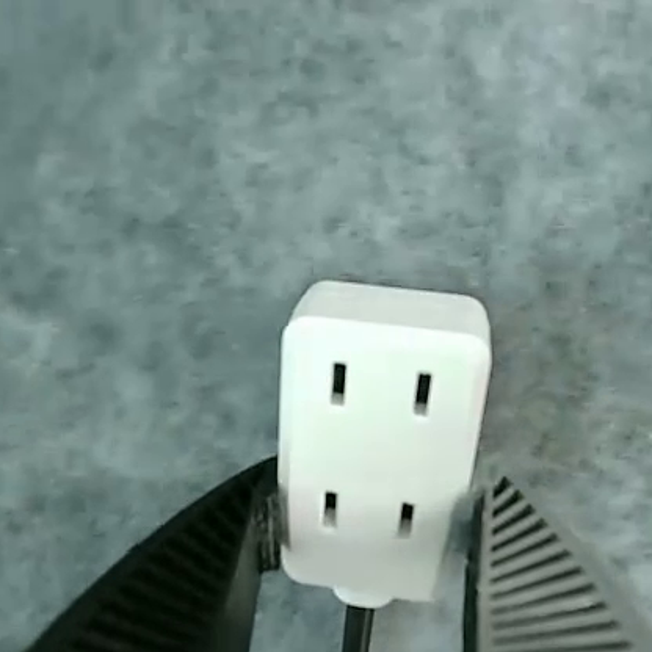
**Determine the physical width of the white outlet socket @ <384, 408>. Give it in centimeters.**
That'd be about 3.0 cm.

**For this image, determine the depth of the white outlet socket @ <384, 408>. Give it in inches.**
4.1 in.

